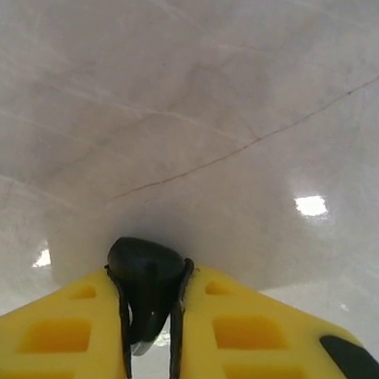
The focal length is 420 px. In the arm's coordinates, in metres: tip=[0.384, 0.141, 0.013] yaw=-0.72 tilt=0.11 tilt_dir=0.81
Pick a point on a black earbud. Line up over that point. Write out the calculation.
Black earbud: at (146, 275)
Where the gripper would land: (150, 292)
Offset right in the picture: about -0.001 m
Offset up in the picture: about 0.011 m
Picture right, in the arm's axes = (cos(yaw), sin(yaw)) = (cos(-0.72), sin(-0.72)) = (0.752, -0.659)
Picture up, in the arm's axes = (-sin(yaw), cos(yaw)) = (0.659, 0.752)
Move = offset right * picture right + offset up * picture up = -0.001 * (0.752, -0.659) + 0.011 * (0.659, 0.752) = (0.006, 0.009) m
New position = tip + move = (0.384, 0.141) + (0.006, 0.009) = (0.390, 0.150) m
Length of the move = sqrt(0.006^2 + 0.009^2) = 0.011 m
Lined up to begin with (within 0.02 m)? 0.011 < 0.02, so yes
